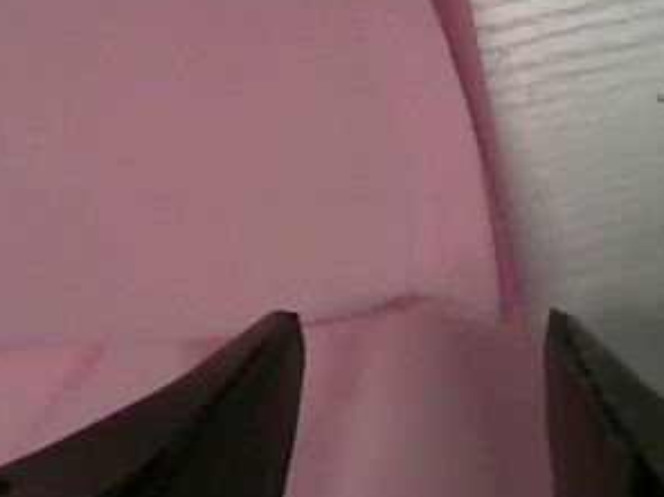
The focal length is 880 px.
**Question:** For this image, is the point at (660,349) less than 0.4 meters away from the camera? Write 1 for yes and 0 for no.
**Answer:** 1

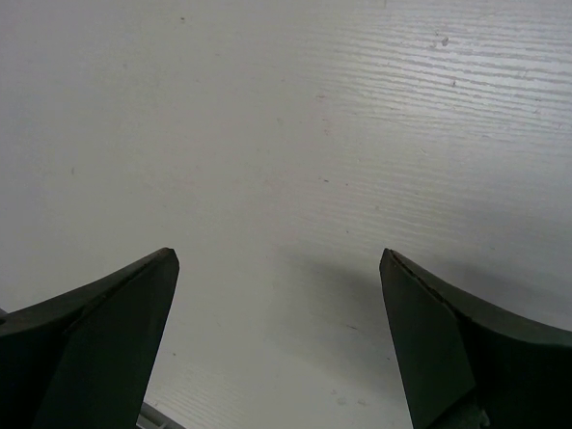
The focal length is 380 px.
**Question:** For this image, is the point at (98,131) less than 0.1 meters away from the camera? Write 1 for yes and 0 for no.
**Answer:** 0

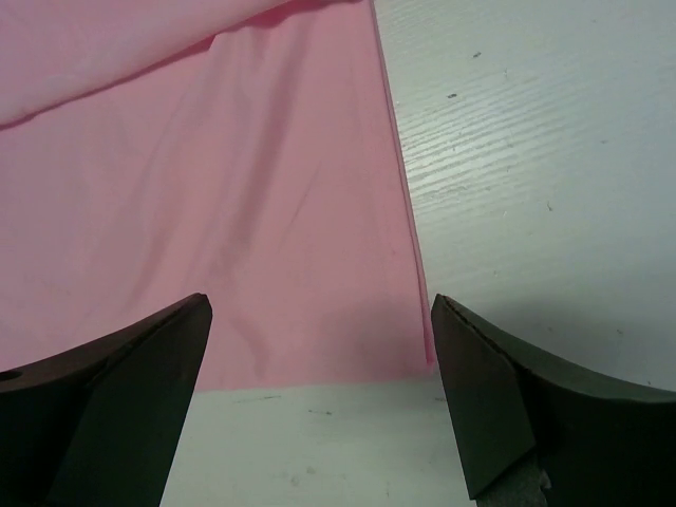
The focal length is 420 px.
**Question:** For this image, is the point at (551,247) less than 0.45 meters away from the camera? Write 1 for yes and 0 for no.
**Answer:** 1

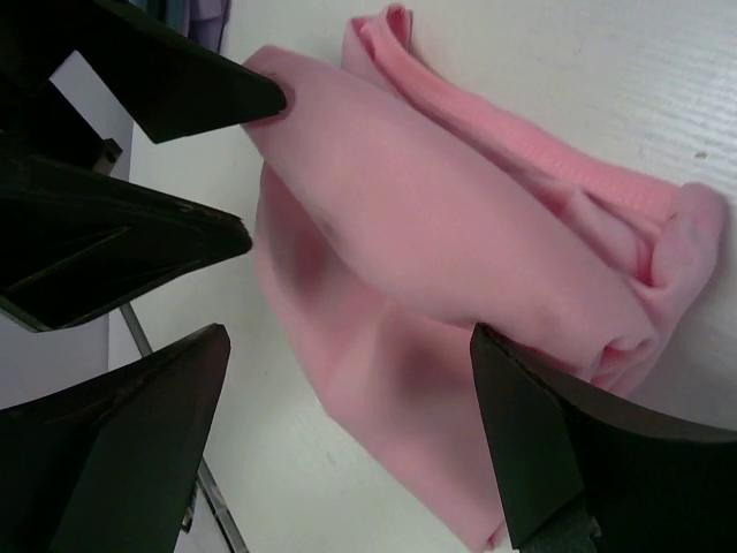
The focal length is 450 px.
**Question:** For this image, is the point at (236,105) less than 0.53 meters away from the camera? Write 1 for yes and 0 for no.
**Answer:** 1

